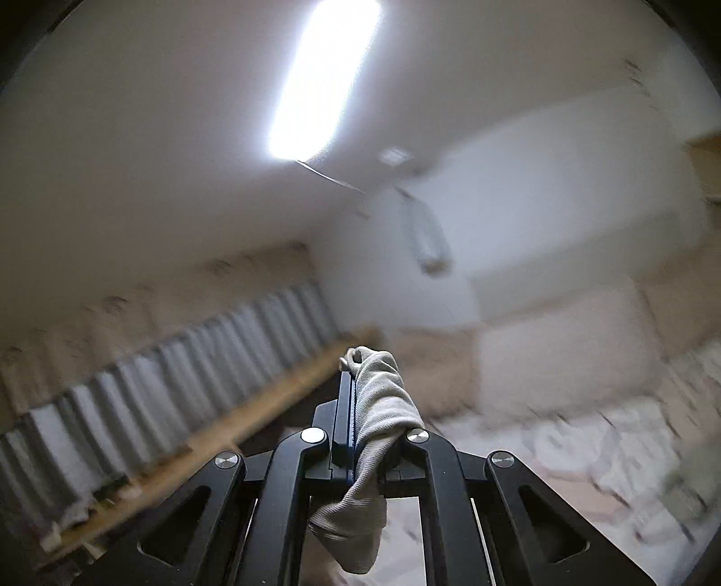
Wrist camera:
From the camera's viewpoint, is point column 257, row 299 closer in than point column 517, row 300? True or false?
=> false
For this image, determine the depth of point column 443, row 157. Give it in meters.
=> 1.09 m
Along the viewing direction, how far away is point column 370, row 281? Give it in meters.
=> 1.51 m
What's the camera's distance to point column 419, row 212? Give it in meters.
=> 1.22 m
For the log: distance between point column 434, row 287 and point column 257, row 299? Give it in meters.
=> 0.90 m
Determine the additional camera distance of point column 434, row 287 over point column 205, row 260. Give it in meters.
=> 0.22 m
